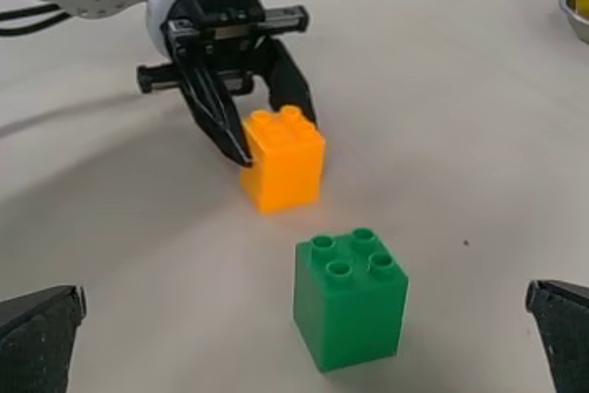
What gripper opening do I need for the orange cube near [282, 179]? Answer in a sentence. I'd estimate 0.034 metres.
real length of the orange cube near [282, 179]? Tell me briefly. About 0.051 metres.
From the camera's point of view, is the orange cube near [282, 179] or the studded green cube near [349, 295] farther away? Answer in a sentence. The orange cube is further away.
